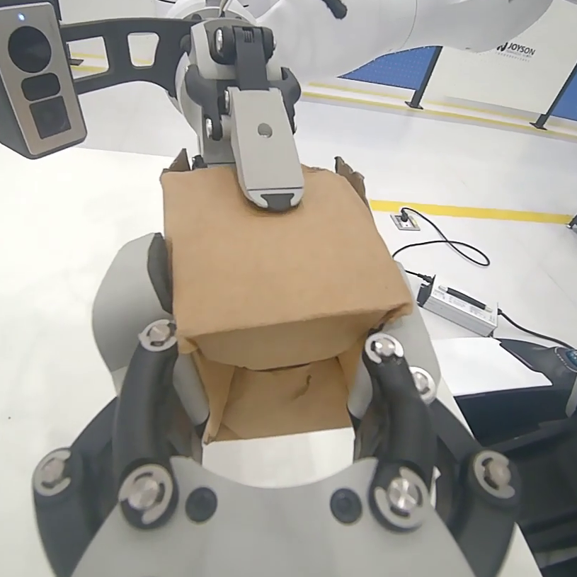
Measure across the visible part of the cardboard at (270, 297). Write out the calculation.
Real size ≈ 6.5 cm
Edges: (174, 307), (405, 284)
Size in pixels = sqrt((405 - 174)^2 + (307 - 284)^2) = 232 px
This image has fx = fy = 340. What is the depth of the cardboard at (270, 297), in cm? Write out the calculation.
Depth = focal length * real size / size in pixels = 340 * 6.5 / 232 = 9.5 cm
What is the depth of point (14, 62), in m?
0.130
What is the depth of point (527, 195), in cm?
211.3
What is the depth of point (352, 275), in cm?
9.9
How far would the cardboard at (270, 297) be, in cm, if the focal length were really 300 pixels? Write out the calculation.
Depth = focal length * real size / size in pixels = 300 * 6.5 / 232 = 8.4 cm
